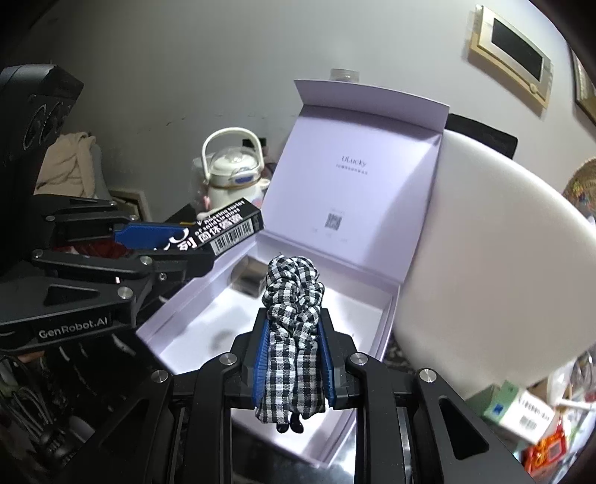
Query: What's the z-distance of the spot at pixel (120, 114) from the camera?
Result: 0.594 m.
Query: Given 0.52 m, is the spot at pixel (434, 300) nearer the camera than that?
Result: Yes.
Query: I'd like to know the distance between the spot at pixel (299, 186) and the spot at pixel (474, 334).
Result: 0.287 m.
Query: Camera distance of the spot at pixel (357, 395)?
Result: 0.064 m.
